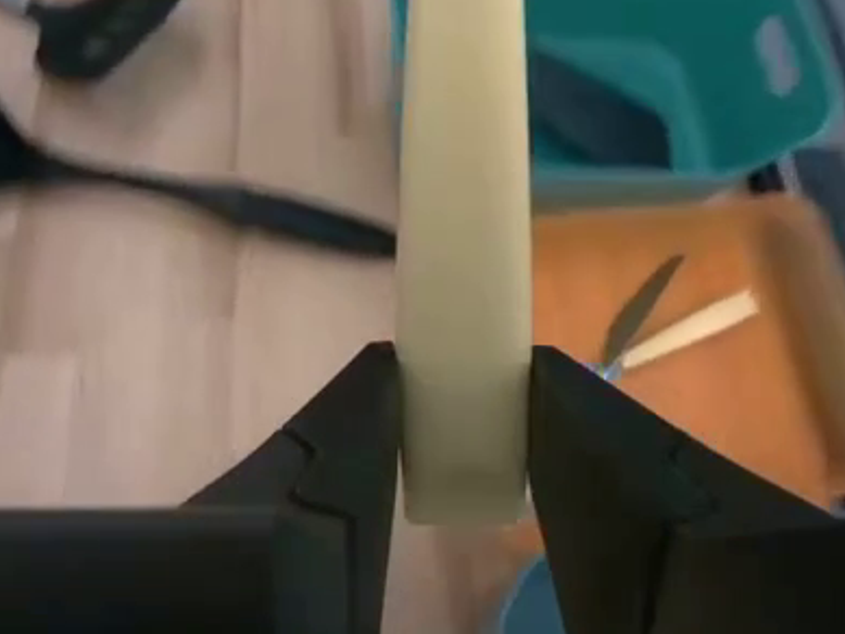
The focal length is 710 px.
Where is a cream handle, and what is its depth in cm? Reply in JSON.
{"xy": [463, 337], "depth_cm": 9.9}
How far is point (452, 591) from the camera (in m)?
0.399
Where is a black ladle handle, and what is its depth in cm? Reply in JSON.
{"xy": [270, 213], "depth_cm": 45.6}
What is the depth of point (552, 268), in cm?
48.8
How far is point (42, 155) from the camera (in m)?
0.464
